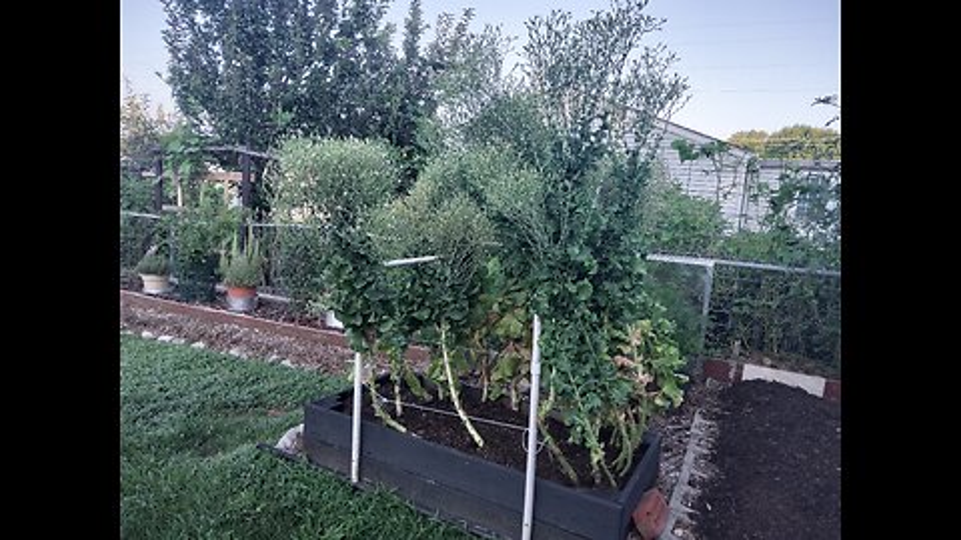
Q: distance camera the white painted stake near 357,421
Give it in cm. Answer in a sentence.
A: Looking through the camera, the white painted stake near 357,421 is about 371.8 cm away.
